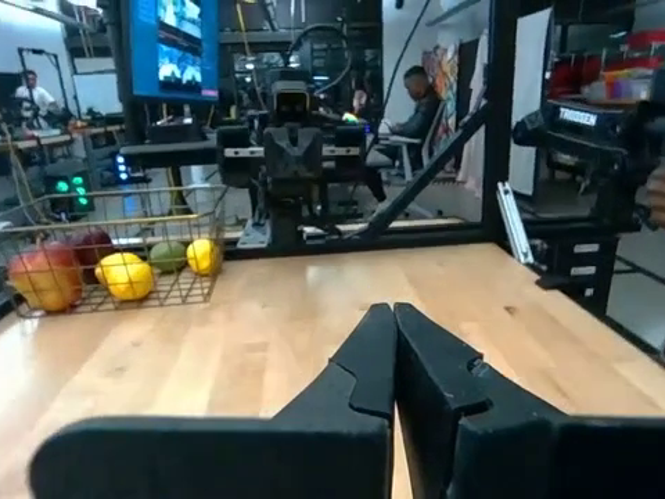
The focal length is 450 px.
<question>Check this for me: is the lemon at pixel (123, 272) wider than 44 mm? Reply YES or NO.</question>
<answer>YES</answer>
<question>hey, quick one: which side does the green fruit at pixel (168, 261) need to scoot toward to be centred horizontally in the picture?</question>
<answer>Right</answer>
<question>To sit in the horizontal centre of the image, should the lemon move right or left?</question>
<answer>Right</answer>
